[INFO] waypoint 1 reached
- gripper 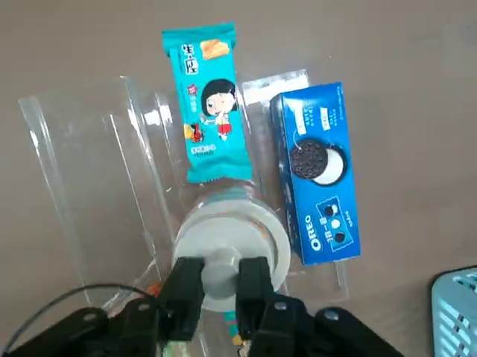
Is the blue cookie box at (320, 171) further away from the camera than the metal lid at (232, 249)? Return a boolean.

true

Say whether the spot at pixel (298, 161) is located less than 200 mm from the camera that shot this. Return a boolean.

false

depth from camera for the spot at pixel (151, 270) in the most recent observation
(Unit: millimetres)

370

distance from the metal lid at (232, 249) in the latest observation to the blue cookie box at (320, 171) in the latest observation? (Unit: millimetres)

161

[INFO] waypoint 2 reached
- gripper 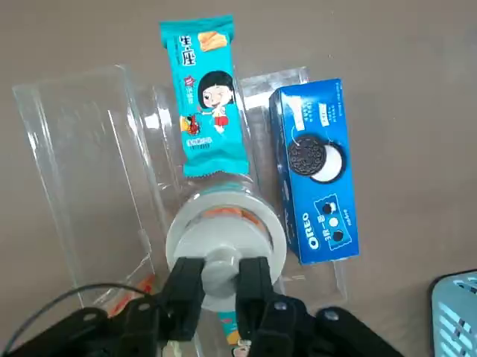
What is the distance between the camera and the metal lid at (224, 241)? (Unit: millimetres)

148

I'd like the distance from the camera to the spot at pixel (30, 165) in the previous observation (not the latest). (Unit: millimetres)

341

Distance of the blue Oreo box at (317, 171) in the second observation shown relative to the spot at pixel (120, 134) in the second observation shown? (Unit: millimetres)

231

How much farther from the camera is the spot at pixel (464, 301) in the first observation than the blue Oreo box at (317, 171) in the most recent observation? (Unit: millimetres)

72

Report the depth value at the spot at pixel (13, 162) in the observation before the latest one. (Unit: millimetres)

339

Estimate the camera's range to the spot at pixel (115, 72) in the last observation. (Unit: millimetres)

333

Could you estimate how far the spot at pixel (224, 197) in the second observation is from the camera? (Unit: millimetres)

184

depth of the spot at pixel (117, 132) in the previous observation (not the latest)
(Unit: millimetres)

343

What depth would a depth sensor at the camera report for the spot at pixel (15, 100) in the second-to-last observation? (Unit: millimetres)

330

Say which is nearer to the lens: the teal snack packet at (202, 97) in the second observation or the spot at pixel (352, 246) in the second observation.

teal snack packet at (202, 97) in the second observation

